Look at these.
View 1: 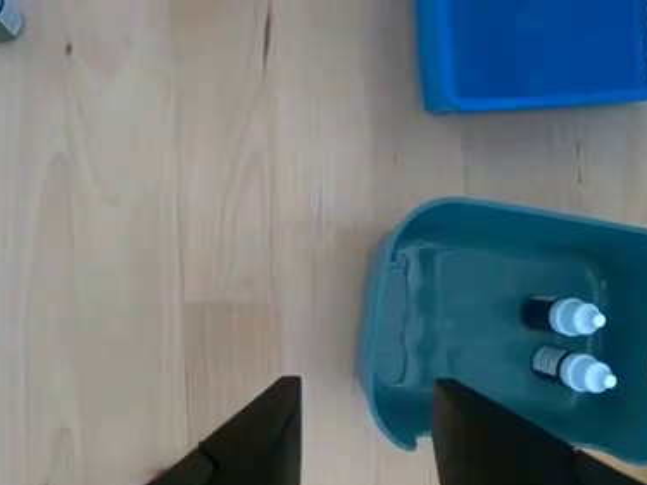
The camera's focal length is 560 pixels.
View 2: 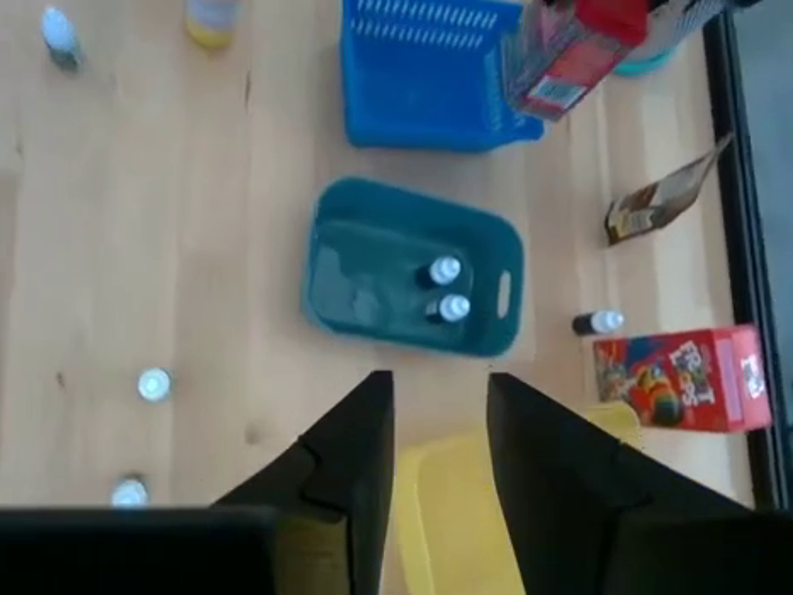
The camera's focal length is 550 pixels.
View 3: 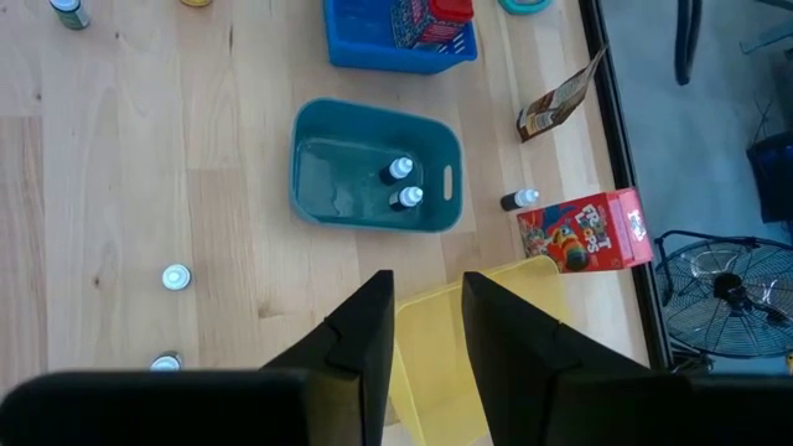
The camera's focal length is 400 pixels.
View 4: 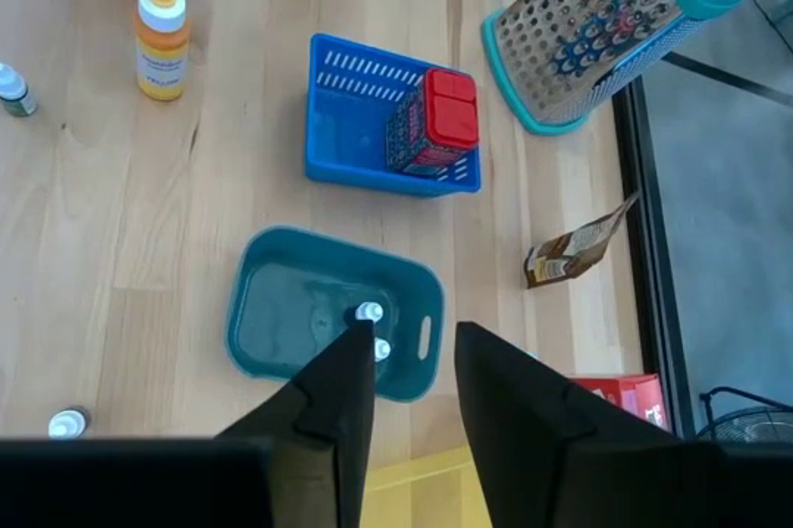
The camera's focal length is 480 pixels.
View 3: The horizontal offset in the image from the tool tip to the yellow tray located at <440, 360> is 3.4 cm right.
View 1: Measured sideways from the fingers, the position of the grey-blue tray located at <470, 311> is 6.6 cm right.
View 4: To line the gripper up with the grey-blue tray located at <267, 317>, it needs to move 9.4 cm left.
